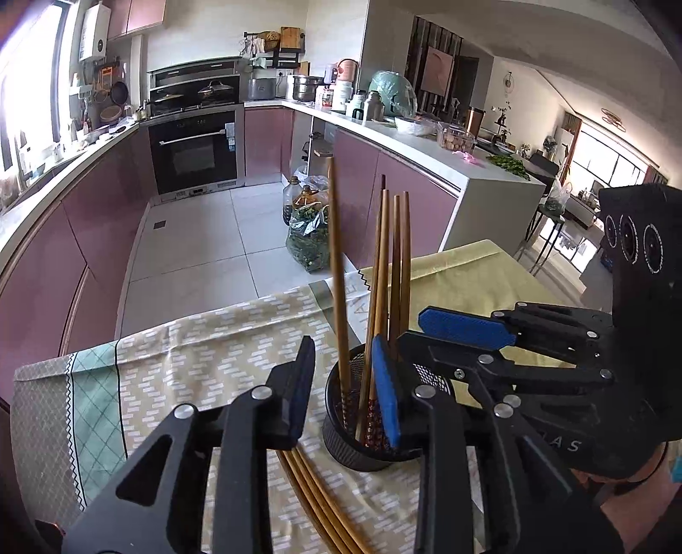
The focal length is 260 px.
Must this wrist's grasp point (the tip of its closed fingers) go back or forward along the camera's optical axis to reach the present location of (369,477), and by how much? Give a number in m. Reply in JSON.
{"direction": "forward", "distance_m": 0.054}

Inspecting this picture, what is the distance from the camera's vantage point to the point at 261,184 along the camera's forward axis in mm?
2290

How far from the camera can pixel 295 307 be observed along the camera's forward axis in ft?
1.062

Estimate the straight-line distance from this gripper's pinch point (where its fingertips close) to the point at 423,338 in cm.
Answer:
4.1

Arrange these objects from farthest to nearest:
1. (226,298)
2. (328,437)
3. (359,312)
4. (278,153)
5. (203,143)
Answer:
(278,153), (203,143), (226,298), (359,312), (328,437)

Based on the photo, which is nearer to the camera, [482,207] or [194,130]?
[482,207]

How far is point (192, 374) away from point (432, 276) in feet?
1.177

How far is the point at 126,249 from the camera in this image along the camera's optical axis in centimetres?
122.2

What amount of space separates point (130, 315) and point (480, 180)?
1.654m

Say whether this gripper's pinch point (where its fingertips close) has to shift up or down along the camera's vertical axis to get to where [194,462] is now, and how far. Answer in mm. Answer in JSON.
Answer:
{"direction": "down", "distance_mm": 19}

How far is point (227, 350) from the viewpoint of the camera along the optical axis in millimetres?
265

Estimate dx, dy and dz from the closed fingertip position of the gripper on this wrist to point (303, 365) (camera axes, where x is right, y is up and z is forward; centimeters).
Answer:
(-1.6, -0.2, -2.9)

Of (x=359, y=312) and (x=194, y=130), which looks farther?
(x=194, y=130)

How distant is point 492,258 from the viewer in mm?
468

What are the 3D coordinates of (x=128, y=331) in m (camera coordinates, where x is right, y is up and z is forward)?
(-1.096, -0.287, 0.985)

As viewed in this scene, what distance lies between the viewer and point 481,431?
6.3 centimetres

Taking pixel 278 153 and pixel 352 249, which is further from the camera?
pixel 278 153

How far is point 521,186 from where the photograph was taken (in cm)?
74.7

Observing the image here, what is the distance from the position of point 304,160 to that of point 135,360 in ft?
5.732

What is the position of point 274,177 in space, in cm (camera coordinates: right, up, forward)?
(-64.8, 92.9, 231.7)

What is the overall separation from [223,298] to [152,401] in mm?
1142

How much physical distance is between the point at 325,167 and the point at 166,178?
1.436 metres

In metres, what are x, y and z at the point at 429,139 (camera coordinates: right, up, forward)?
(0.363, 0.571, 0.950)

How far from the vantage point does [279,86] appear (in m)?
2.017

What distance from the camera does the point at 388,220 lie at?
170mm

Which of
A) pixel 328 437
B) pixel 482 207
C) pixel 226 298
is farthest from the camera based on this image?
pixel 226 298

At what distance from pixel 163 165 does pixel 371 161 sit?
182.9 cm
